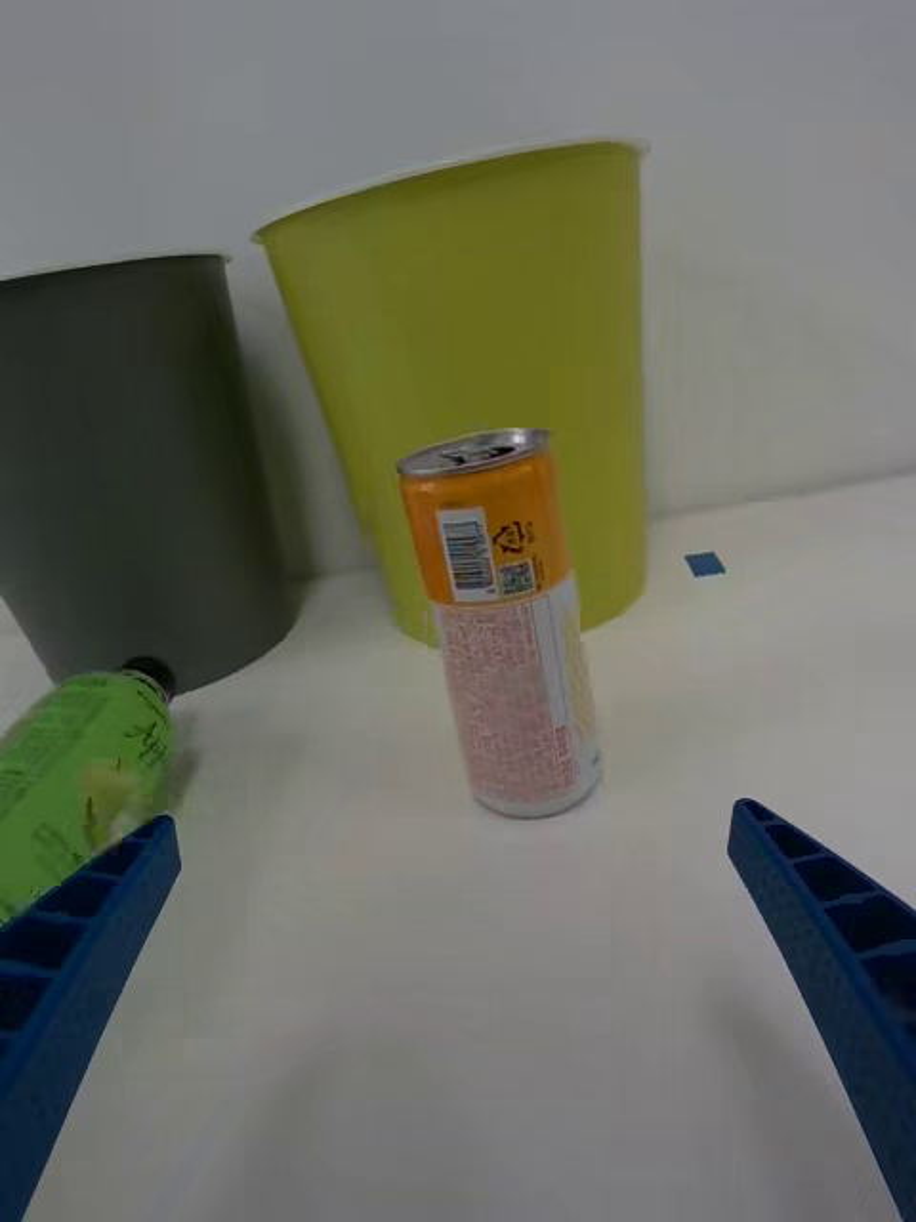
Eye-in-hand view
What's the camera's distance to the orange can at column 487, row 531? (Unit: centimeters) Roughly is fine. 23 centimeters.
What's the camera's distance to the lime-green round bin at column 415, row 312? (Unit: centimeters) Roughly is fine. 33 centimeters.
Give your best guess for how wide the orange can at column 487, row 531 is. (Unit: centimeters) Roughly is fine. 5 centimeters.
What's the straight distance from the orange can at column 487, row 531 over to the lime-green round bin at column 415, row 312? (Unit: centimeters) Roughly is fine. 15 centimeters.
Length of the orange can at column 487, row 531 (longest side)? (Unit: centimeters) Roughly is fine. 14 centimeters.
